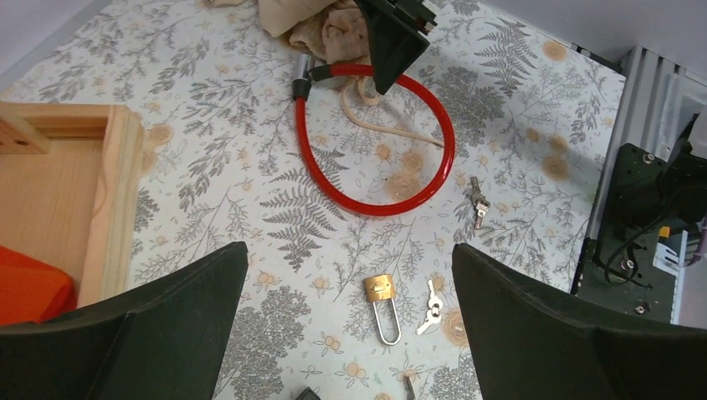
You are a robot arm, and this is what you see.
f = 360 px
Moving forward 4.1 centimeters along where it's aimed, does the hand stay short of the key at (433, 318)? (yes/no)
yes
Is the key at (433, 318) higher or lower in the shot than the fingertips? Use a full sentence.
In the shot, the key at (433, 318) appears lower than the fingertips.
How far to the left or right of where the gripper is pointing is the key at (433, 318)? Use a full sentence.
With respect to the gripper tips, the lateral displacement of the key at (433, 318) is 8.8 centimeters to the right.
